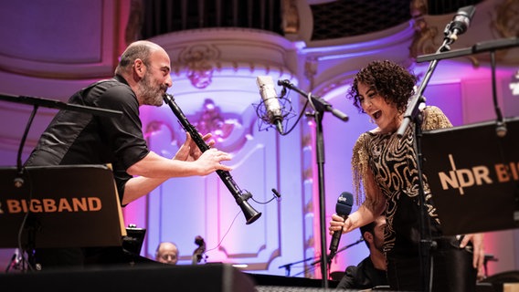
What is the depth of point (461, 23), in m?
2.996
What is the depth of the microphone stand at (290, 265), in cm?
642.2
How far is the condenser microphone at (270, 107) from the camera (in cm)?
297.1
